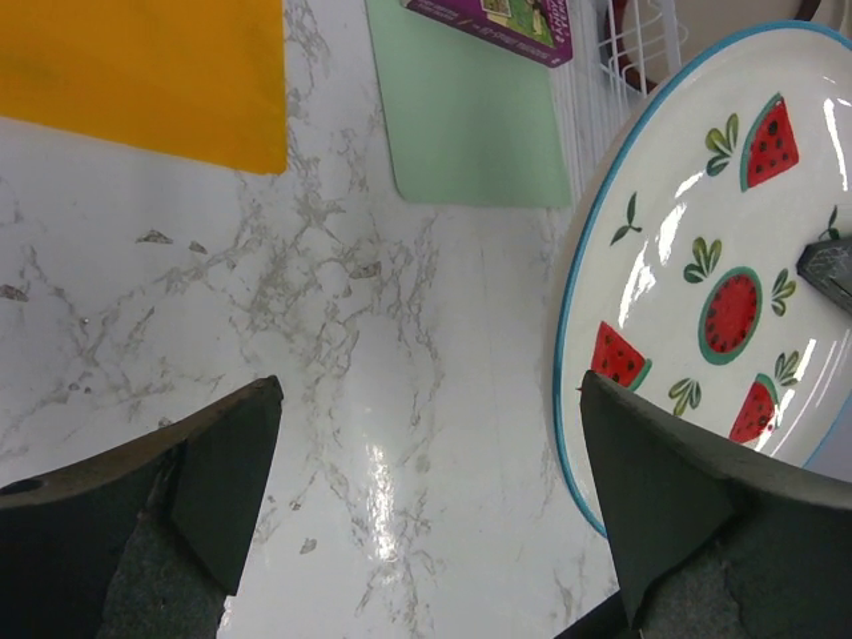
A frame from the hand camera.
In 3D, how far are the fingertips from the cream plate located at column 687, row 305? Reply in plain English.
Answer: The straight-line distance between the gripper tips and the cream plate located at column 687, row 305 is 11.3 cm.
